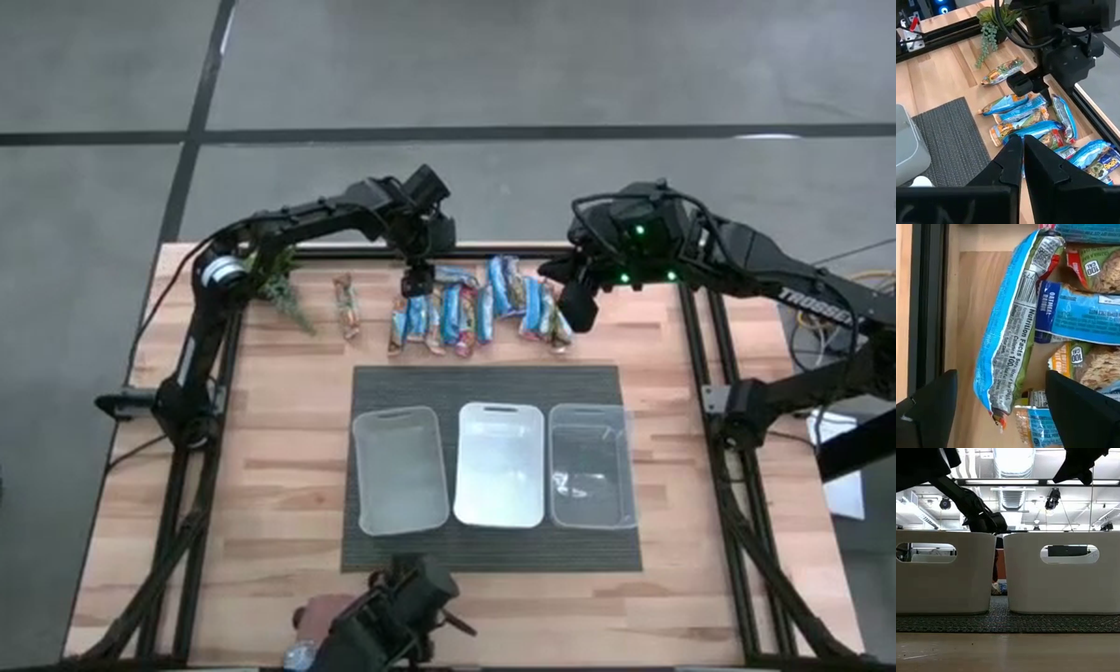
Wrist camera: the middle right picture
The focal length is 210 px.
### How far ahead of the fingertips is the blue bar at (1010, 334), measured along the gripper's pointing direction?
0.023 metres

